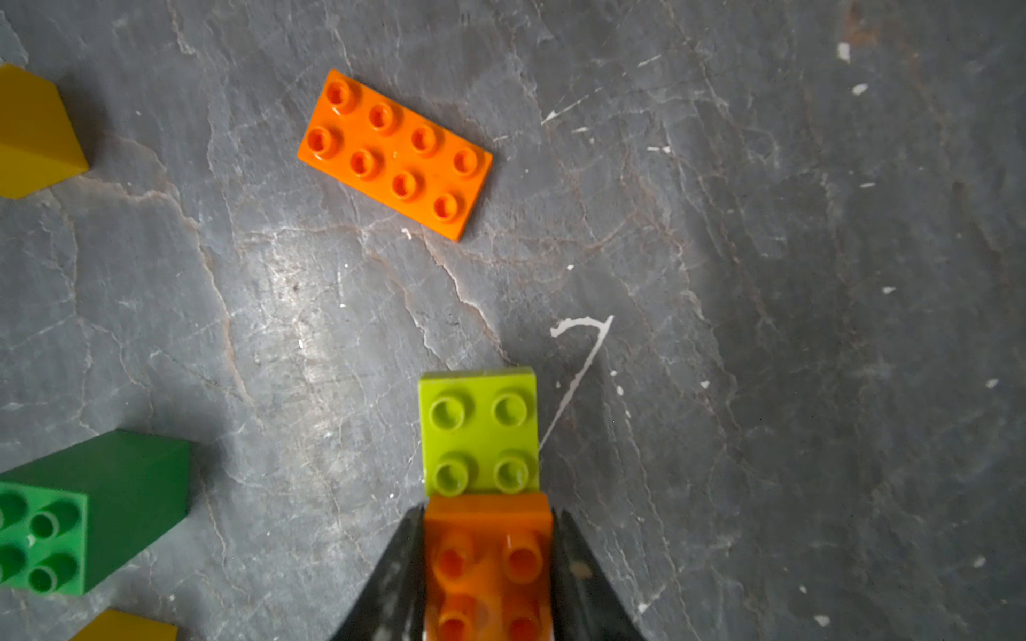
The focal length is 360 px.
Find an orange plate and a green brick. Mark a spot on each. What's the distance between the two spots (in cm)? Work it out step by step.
Orange plate: at (375, 145), depth ≈ 12.6 cm
Green brick: at (91, 501), depth ≈ 11.0 cm
Gap in the image plane ≈ 13.6 cm
Depth gap = 12.6 − 11.0 = 1.6 cm
Total distance = √(gap in the image plane² + depth gap²) = √(13.6² + 1.6²) = 13.7 cm
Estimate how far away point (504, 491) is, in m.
0.087
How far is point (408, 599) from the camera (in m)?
0.066
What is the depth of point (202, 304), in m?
0.140
